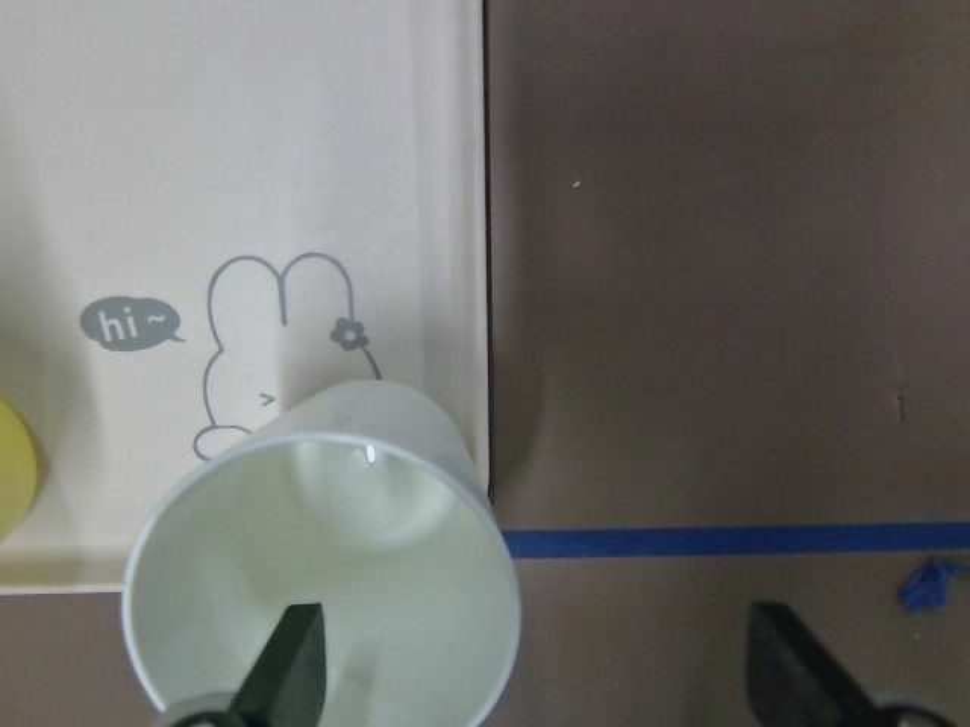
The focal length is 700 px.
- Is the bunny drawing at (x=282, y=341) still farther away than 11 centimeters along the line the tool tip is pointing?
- no
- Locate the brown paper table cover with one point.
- (x=728, y=273)
